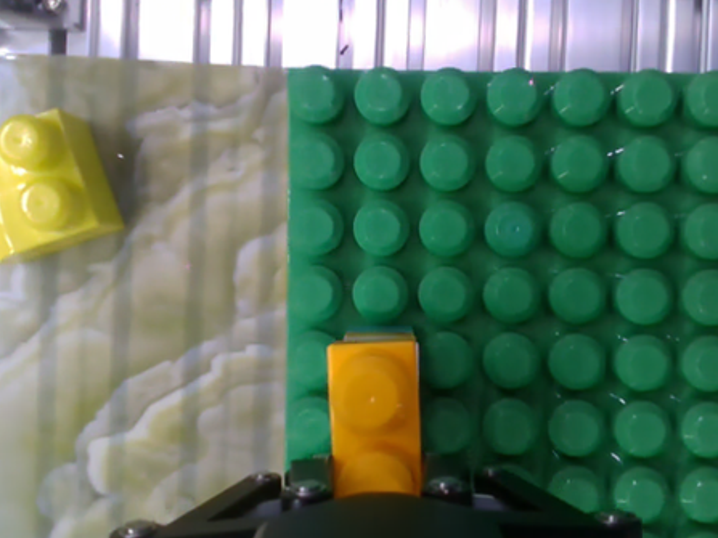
The nearer to the camera, of the surface at x=350, y=195 and the surface at x=79, y=376, is the surface at x=350, y=195.
Comparing the surface at x=607, y=304 and the surface at x=76, y=20, the smaller distance from the camera belongs to the surface at x=607, y=304.
The depth of the surface at x=77, y=214 is 14.5in.
The distance from the camera to the surface at x=585, y=429 is 13.5in.
A straight line from the surface at x=76, y=20 to the surface at x=77, y=214 would be 4.6in long.
The surface at x=280, y=381 appears at a camera distance of 16.1in.
